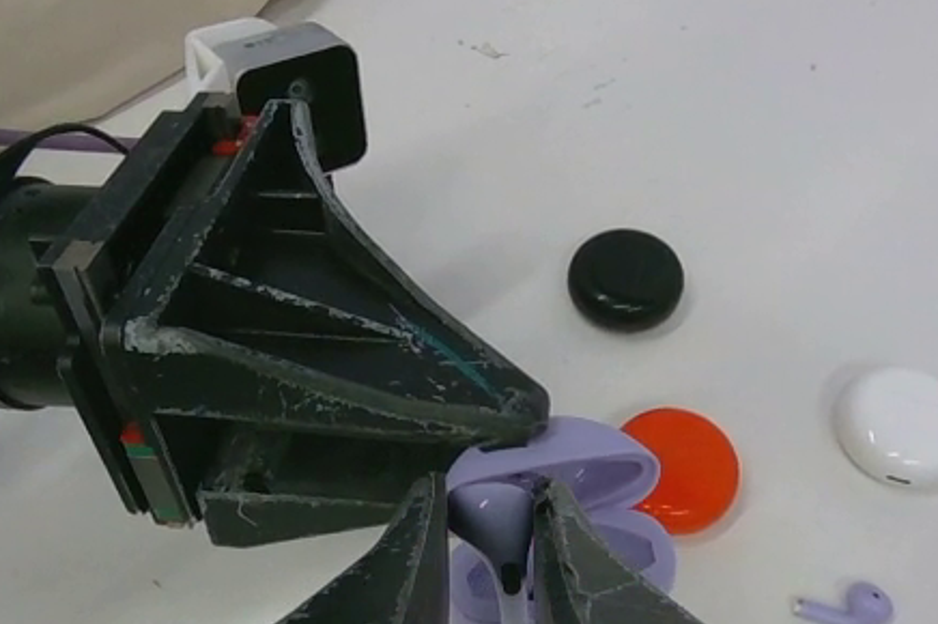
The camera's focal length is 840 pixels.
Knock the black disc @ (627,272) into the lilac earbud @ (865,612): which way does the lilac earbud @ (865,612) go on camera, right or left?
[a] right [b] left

[a]

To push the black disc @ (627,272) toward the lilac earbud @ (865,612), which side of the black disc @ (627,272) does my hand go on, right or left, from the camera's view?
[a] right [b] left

[b]

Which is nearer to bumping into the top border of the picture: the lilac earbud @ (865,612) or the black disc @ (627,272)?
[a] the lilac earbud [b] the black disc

[b]

